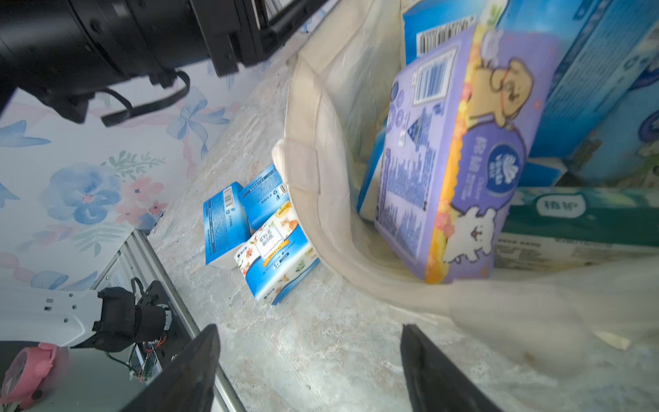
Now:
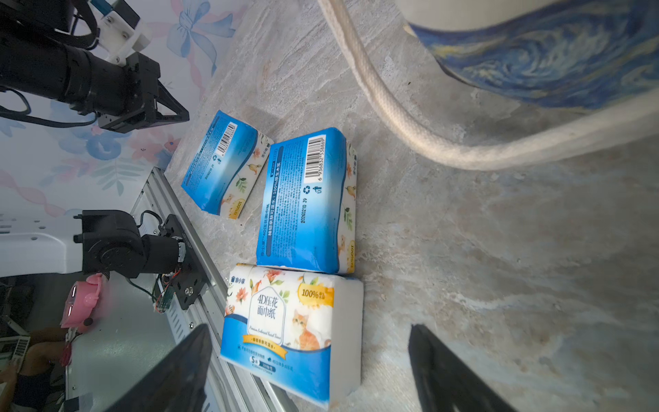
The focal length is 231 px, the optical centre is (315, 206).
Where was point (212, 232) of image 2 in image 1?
[200, 303]
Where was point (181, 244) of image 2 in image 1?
[168, 312]
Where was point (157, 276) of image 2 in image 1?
[134, 344]
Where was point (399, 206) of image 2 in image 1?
[353, 296]
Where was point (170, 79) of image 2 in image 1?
[164, 156]
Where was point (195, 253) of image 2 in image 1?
[181, 321]
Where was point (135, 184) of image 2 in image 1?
[113, 245]
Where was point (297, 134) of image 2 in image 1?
hidden
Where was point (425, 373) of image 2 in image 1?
on the gripper
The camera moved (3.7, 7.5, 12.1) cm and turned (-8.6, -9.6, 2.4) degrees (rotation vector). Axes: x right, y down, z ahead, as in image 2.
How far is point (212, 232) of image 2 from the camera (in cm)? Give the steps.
In image 1: (200, 303)
Lens distortion: small, but non-square pixels can throw off triangulation
Depth by eye ≈ 41.4 cm
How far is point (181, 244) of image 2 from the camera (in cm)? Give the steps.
In image 1: (168, 312)
Lens distortion: small, but non-square pixels can throw off triangulation
Depth by eye ≈ 43.4 cm
